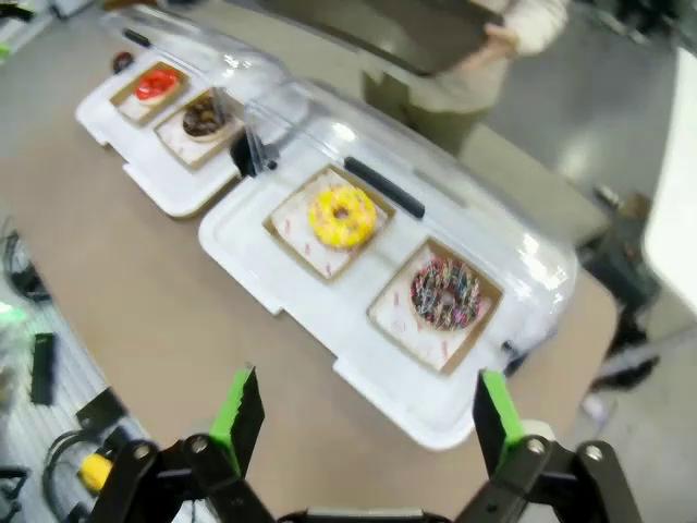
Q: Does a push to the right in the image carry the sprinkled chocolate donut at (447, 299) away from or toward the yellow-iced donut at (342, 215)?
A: away from
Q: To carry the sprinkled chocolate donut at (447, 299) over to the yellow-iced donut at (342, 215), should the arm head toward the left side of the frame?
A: yes
